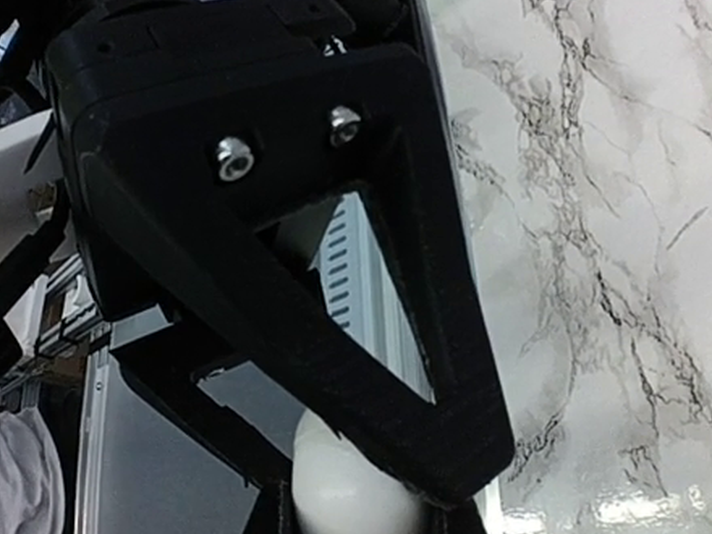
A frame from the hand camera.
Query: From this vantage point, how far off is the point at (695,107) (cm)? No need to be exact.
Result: 25
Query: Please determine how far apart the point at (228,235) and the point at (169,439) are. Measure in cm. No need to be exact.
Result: 48
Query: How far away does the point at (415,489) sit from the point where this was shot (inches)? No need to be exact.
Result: 3
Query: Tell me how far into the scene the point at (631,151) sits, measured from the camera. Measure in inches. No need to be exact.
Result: 11
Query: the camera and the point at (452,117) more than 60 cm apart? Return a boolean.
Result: False
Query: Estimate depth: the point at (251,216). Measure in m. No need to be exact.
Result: 0.09
